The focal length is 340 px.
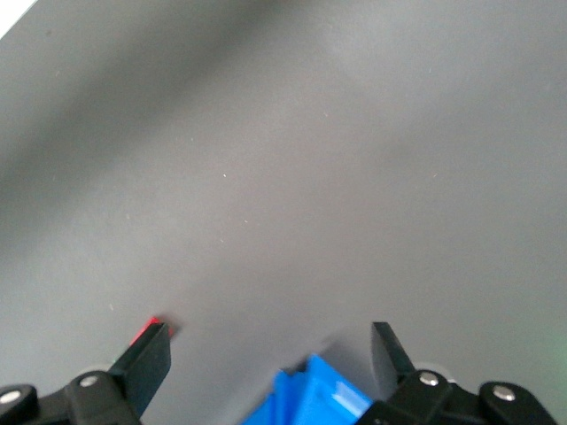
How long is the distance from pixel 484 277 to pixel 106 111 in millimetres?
566

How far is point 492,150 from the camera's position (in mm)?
462

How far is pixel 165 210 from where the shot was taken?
456 mm

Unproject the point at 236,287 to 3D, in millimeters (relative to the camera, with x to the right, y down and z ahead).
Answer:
(-70, 103, 481)

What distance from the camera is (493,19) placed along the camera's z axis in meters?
0.43

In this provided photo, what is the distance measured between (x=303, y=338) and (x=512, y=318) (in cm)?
31.8

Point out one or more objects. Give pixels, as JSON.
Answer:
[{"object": "red cube", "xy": [152, 320]}]

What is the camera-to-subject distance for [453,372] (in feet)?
1.73

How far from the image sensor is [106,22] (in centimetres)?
40.8

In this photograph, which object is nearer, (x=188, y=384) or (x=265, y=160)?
(x=265, y=160)

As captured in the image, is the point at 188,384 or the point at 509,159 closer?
the point at 509,159

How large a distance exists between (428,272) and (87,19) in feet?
1.81

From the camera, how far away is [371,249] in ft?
1.57

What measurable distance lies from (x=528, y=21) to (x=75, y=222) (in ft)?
2.11

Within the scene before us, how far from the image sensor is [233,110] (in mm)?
436

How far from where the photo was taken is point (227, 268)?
476mm

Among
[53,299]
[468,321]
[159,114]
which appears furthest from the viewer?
[468,321]

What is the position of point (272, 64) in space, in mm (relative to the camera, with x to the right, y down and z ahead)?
(-17, -187, 427)
